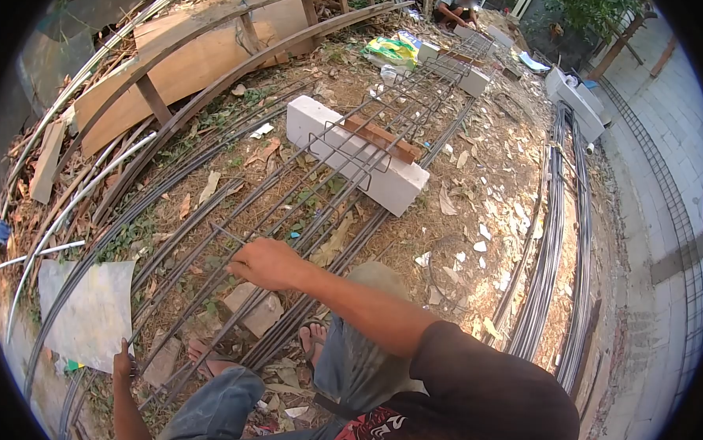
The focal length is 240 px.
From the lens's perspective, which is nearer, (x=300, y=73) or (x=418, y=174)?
(x=418, y=174)

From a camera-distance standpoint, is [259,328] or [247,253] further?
[259,328]

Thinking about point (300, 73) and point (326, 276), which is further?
point (300, 73)

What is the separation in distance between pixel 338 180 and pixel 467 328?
0.80 metres

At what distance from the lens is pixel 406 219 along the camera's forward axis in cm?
95.5

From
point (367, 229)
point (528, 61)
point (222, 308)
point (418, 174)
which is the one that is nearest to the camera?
point (222, 308)

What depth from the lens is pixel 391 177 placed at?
2.728ft

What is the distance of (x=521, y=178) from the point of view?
49.73 inches

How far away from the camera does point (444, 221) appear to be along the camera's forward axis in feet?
3.28

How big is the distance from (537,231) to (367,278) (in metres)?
1.27

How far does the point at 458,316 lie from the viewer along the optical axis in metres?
0.84

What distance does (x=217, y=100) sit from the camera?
956mm

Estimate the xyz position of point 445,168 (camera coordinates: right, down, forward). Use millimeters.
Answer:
(468, -256, 1130)

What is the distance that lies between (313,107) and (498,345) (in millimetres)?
1253

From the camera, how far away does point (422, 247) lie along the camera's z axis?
3.016 ft

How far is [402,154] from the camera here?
756 millimetres

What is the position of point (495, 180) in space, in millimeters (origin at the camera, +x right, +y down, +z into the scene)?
(811, -224, 1184)

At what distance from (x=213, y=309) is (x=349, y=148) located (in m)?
0.67

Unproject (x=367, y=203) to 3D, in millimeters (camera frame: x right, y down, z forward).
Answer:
(64, -64, 943)

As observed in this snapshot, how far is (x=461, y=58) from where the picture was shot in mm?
1310

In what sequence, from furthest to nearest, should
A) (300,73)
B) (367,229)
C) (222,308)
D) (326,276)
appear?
1. (300,73)
2. (367,229)
3. (222,308)
4. (326,276)

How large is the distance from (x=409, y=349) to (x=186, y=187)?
92.6 centimetres

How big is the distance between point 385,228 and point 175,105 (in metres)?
1.16
